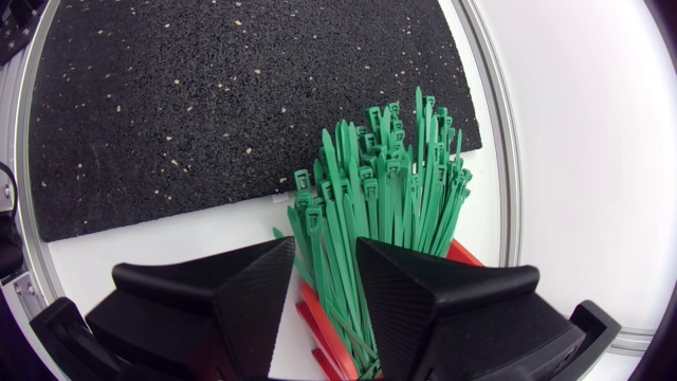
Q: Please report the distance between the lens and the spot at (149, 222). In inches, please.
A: 6.3 inches
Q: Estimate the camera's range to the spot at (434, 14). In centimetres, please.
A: 29.3 centimetres
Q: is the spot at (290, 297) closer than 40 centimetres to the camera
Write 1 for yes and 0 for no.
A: 1
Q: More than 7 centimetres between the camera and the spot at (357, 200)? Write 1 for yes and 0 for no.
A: 1
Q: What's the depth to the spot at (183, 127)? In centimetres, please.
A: 16.8 centimetres
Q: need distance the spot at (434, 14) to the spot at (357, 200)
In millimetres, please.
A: 354 millimetres
